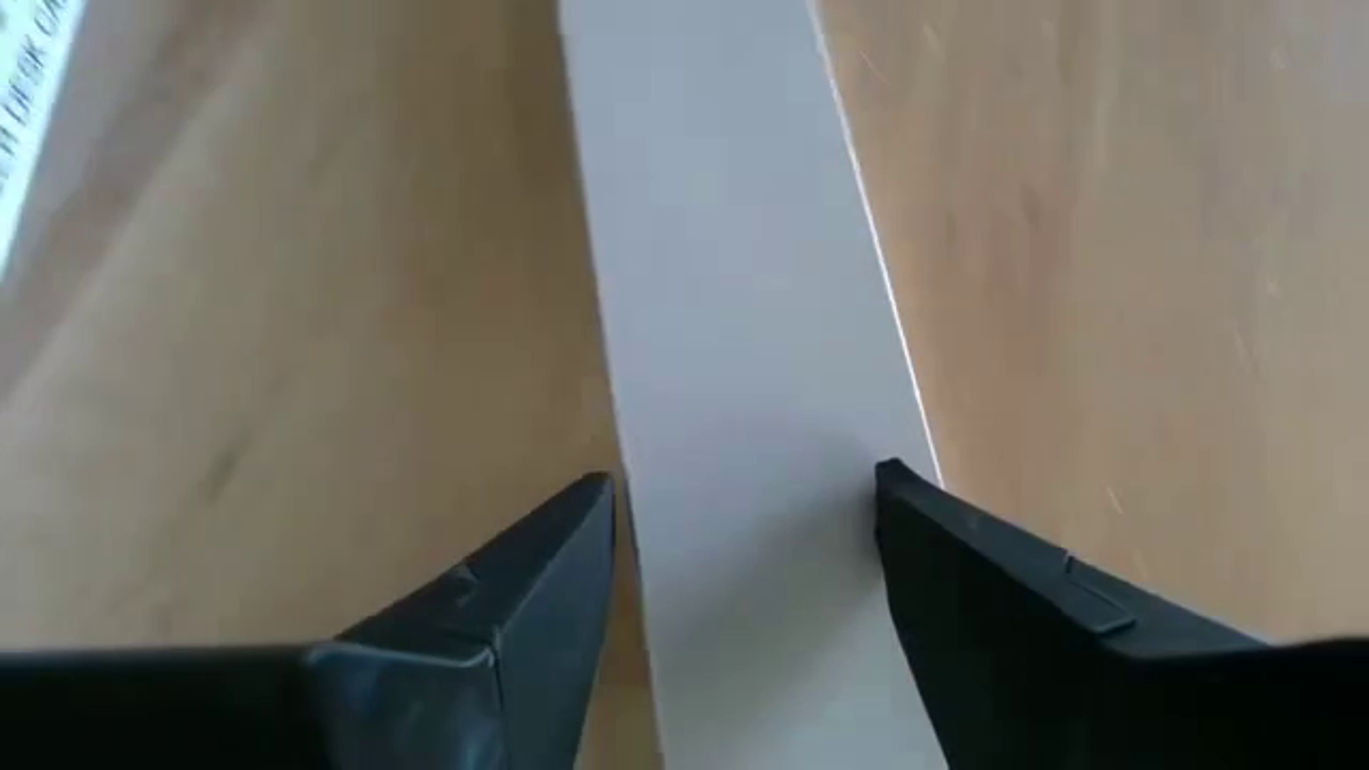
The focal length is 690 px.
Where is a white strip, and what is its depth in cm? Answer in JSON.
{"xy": [758, 360], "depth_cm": 10.3}
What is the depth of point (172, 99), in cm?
11.0
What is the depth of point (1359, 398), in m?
0.109
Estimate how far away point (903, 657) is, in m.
0.094
